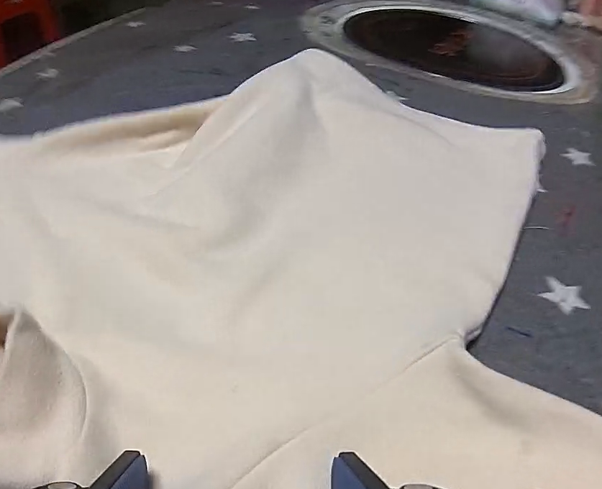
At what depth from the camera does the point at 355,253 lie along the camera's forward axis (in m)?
0.223

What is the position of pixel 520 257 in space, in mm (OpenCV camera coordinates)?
(109, 3, 251)

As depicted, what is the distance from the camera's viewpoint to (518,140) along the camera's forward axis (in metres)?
0.316

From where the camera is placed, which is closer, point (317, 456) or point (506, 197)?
point (317, 456)

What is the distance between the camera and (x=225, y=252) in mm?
211

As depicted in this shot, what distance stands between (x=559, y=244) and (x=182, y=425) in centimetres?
21.3

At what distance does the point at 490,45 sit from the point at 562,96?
127mm

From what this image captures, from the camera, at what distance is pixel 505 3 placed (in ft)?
2.024

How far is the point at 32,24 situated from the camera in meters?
1.751

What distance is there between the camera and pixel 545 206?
288mm

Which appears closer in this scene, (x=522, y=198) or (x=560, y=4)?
(x=522, y=198)

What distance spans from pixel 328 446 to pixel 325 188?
14.1cm

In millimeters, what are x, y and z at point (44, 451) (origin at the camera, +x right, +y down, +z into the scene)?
(-76, 60, 137)

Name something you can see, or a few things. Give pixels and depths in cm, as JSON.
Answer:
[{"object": "round dark cooktop", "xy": [447, 44], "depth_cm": 50.8}]

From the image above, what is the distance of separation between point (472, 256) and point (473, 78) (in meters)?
0.261

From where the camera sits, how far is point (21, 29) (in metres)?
1.729

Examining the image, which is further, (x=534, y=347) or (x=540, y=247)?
(x=540, y=247)

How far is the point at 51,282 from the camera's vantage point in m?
0.193
